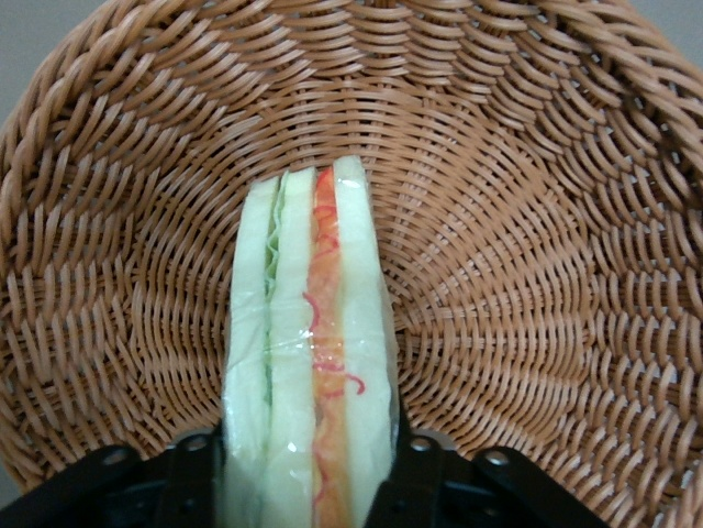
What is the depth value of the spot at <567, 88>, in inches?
Its depth is about 5.9 in.
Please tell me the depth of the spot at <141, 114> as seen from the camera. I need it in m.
About 0.162 m.
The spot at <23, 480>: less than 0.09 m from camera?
No
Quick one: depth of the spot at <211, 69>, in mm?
About 160 mm from the camera.
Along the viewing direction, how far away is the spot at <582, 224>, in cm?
Its depth is about 18.3 cm.
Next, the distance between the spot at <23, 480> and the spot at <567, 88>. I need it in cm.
roughly 25.7 cm
